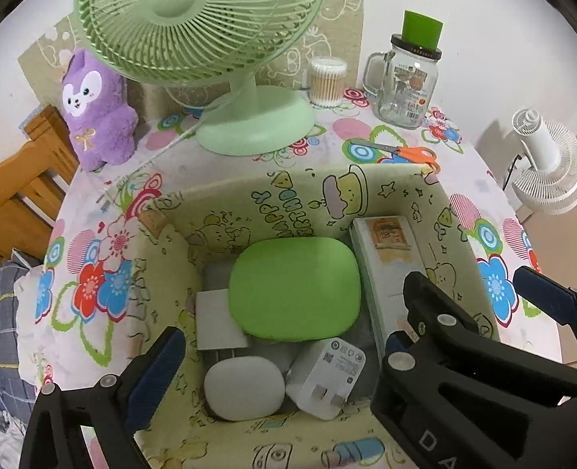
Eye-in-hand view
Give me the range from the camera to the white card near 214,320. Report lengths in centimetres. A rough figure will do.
In camera coordinates, the white card near 214,320 has a depth of 16cm.
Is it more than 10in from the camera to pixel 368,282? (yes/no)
No
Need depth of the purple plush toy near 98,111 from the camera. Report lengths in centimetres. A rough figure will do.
The depth of the purple plush toy near 98,111 is 24cm.
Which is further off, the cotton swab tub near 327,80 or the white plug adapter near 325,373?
As for the cotton swab tub near 327,80 and the white plug adapter near 325,373, the farther away is the cotton swab tub.
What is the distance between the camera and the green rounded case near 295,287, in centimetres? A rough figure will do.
The depth of the green rounded case near 295,287 is 16cm.
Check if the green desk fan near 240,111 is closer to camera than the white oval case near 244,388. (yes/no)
No
